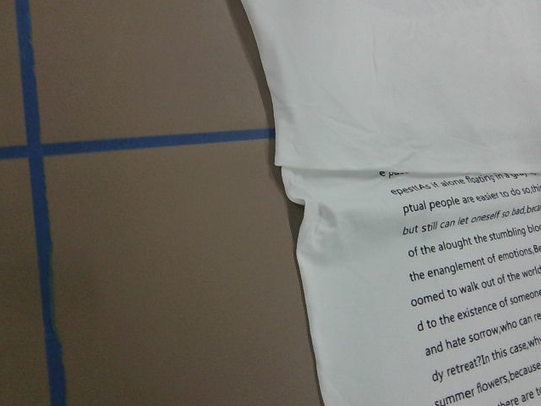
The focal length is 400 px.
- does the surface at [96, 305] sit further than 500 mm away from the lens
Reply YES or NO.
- NO
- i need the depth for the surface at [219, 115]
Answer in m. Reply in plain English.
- The camera sees the surface at [219, 115] at a depth of 0.347 m.
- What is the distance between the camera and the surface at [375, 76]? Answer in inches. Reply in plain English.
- In this image, the depth of the surface at [375, 76] is roughly 16.1 in.
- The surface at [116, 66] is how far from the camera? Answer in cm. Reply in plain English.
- The surface at [116, 66] appears at a camera distance of 32.7 cm.
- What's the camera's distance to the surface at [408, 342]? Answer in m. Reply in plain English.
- Relative to the camera, the surface at [408, 342] sits at a depth of 0.351 m.
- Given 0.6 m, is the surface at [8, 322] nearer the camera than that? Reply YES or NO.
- YES
